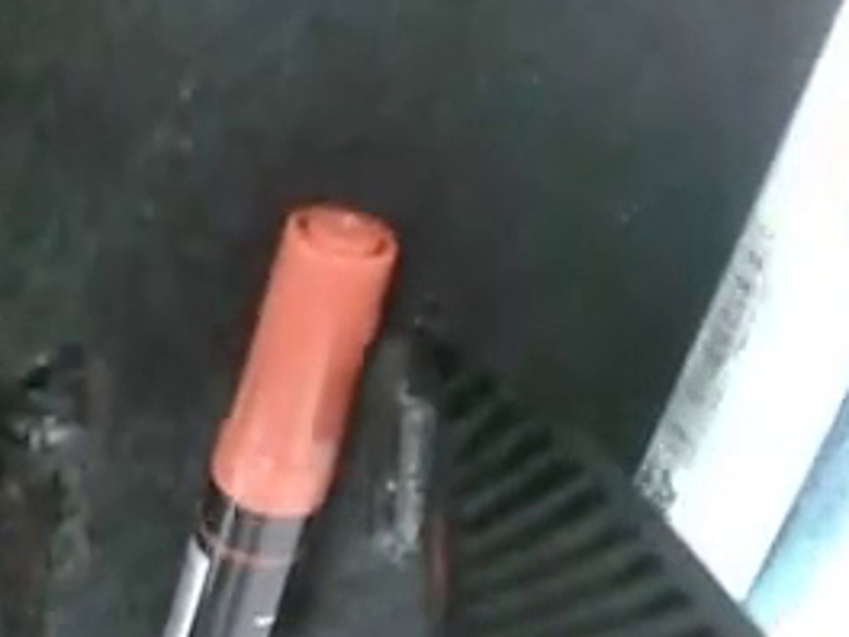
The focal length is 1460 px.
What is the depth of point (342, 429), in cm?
13.1
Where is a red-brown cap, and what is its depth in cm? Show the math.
Location: (307, 326)
Endpoints: (249, 343), (359, 378)
Apparent size = sqrt((359 - 249)^2 + (378 - 343)^2) = 115 px
Physical size: about 1.0 cm
Depth = focal length * physical size / apparent size = 1460 * 1.0 / 115 = 12.7 cm
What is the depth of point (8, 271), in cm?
12.7
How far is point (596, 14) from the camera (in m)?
0.117
